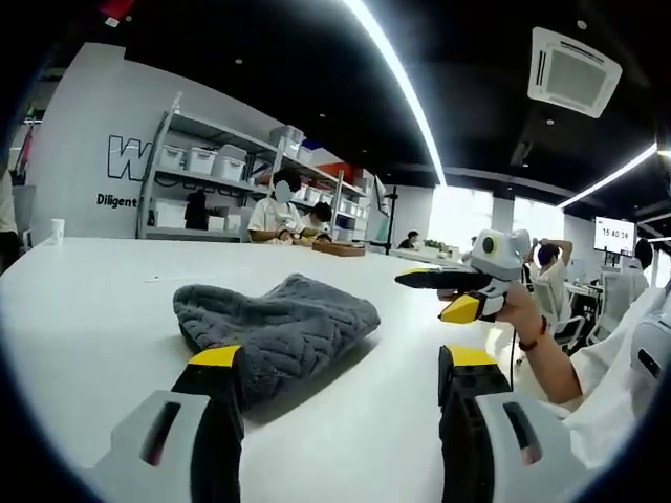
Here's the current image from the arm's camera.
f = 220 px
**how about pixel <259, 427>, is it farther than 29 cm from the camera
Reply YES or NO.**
NO

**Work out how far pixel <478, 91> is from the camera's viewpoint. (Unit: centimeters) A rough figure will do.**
180 cm from the camera.

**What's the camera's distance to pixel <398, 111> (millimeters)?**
The camera is 2764 mm from pixel <398, 111>.

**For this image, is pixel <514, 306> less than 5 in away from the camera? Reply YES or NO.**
NO

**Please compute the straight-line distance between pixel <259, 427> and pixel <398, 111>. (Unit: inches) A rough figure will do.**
roughly 141 in

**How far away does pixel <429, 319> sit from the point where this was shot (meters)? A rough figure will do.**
The camera is 0.44 m from pixel <429, 319>.

